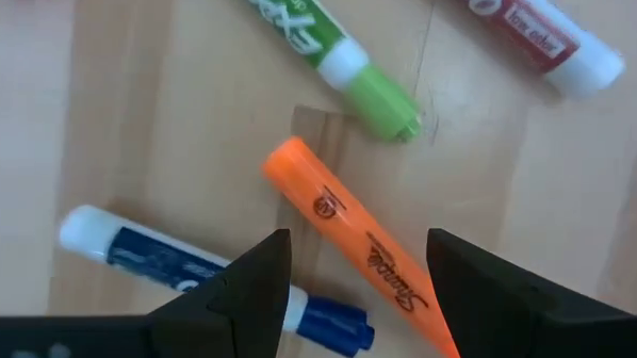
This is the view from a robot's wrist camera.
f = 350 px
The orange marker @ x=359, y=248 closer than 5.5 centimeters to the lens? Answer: No.
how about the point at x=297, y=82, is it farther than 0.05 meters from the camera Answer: Yes.
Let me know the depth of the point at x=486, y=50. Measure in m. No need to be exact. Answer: 0.12 meters.
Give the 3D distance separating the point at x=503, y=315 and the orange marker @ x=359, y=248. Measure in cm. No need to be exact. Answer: 6 centimeters.
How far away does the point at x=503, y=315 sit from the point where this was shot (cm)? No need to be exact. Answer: 7 centimeters.
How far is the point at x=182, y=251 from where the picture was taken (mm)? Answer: 127 millimeters.
